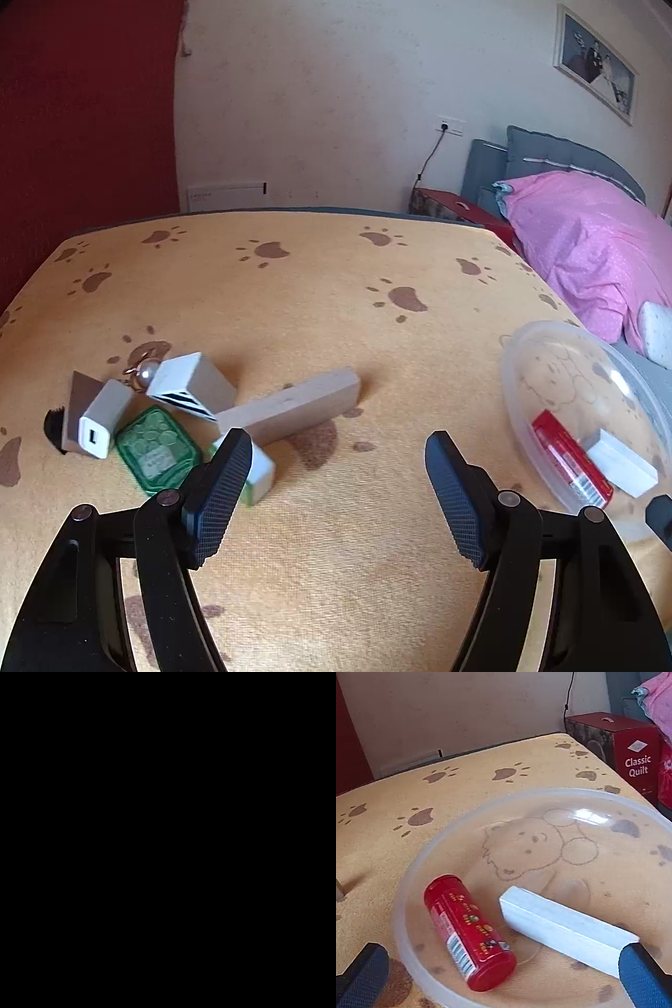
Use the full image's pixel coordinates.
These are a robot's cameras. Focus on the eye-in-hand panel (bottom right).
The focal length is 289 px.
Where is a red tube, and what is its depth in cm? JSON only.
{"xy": [469, 938], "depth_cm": 17.0}
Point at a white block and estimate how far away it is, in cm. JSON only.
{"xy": [565, 931], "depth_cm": 16.2}
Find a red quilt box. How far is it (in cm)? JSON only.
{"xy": [620, 745], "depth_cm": 114.7}
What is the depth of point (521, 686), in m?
1.43
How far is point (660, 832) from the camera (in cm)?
22.3
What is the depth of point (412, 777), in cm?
50.0
